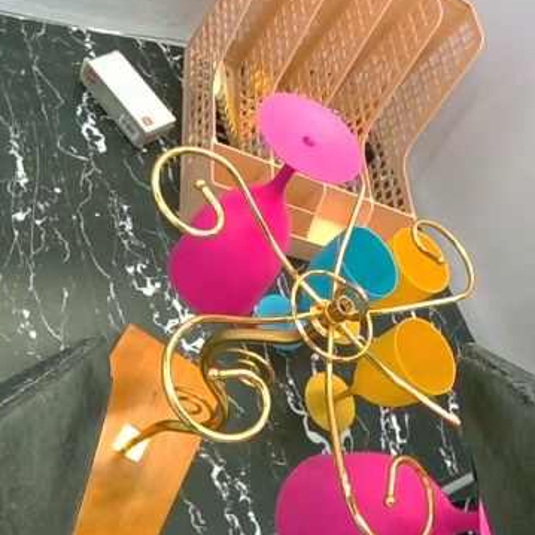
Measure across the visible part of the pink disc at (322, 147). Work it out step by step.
Actual size ~ 7.4 cm
Opposite edges: (262, 102), (356, 173)
Apparent size = sqrt((356 - 262)**2 + (173 - 102)**2) = 118 px
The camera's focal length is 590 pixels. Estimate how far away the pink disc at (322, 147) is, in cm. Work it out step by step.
Distance from the camera = focal length * actual size / apparent size = 590 * 7.4 / 118 = 37.0 cm
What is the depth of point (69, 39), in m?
0.746
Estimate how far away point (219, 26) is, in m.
0.754
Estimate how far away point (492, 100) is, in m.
0.919
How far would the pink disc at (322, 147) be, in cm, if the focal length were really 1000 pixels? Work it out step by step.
Distance from the camera = focal length * actual size / apparent size = 1000 * 7.4 / 118 = 62.7 cm
